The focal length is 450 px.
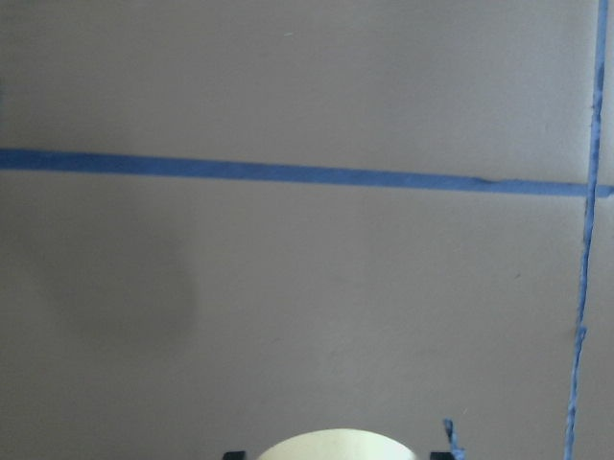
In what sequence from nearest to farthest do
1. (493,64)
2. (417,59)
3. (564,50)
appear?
(417,59), (493,64), (564,50)

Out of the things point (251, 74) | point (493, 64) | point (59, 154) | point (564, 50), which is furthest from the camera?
point (564, 50)

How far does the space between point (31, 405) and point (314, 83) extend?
23.4cm

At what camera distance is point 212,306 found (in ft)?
0.842

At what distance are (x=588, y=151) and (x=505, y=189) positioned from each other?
0.086 meters

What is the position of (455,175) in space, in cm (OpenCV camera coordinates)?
(10.1, -3.9, 30.4)

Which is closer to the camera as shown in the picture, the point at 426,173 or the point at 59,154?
the point at 59,154

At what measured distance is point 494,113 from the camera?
0.311 m

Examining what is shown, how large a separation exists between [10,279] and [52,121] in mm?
81

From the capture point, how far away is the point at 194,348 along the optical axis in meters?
0.255

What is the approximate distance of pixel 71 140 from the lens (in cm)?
22.5

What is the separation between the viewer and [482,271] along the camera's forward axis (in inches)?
12.53

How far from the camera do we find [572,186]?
1.120 ft

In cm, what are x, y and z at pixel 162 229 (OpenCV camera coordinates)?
(-7.9, -0.2, 24.4)

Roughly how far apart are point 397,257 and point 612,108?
222 millimetres

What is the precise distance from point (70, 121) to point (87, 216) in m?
0.048

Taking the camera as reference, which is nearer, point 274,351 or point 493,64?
point 274,351

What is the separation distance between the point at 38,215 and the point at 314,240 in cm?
14.8

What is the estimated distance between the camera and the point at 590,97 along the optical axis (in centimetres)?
34.1

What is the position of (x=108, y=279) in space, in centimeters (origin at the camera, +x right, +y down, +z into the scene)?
(-10.5, 2.5, 23.7)

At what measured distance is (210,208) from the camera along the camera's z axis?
0.251 metres

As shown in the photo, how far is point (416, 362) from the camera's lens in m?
0.306

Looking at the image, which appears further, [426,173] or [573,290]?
[573,290]
